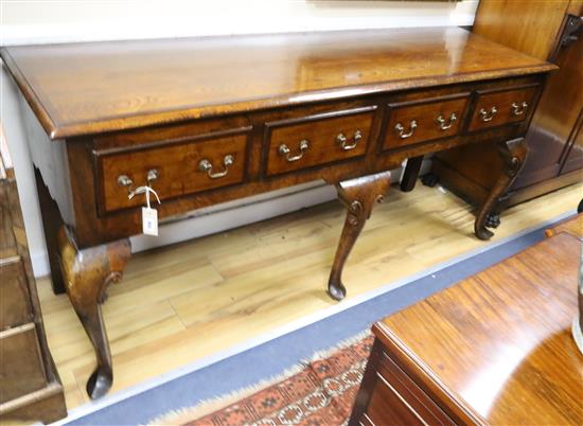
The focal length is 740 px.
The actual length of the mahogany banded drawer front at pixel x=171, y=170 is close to forty centimetres.
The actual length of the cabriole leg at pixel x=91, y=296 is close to forty-seven centimetres.
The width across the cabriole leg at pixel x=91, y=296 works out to fifteen centimetres.
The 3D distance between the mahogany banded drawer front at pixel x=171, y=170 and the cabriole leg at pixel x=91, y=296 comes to forty-one centimetres.
